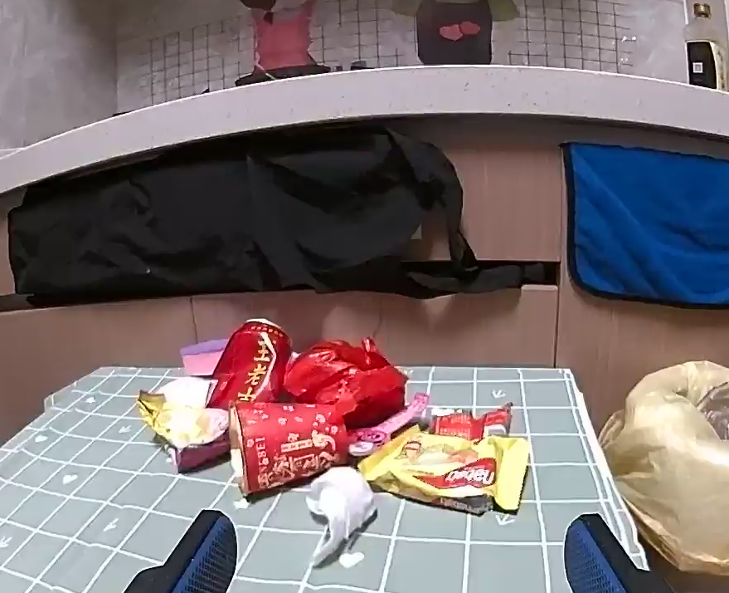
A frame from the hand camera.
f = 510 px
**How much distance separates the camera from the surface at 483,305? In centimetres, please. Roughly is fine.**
That's 56 cm.

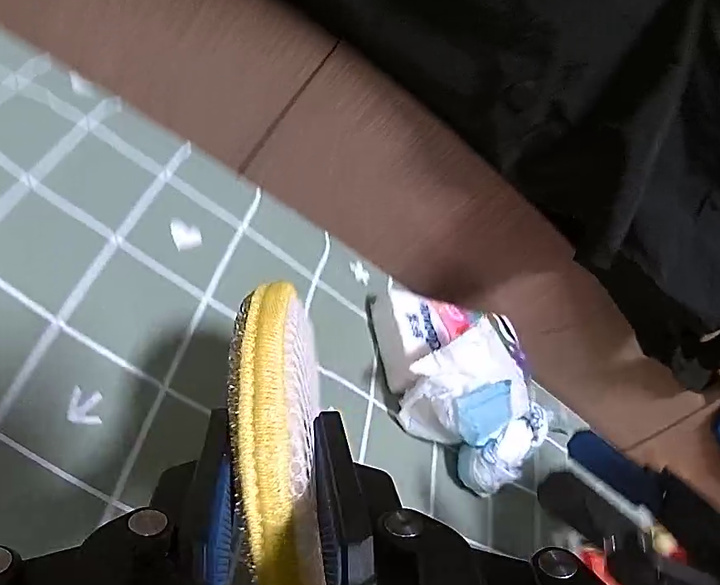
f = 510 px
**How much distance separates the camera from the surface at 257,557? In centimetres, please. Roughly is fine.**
That's 8 cm.

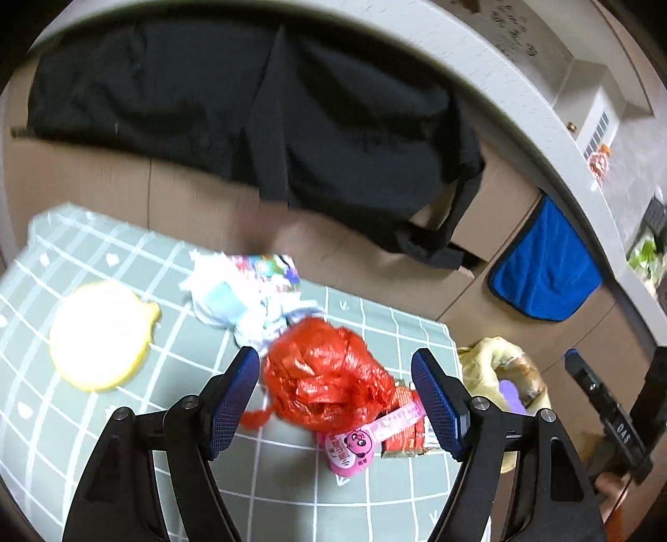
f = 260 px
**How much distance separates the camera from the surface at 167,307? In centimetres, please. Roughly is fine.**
That's 21 cm.

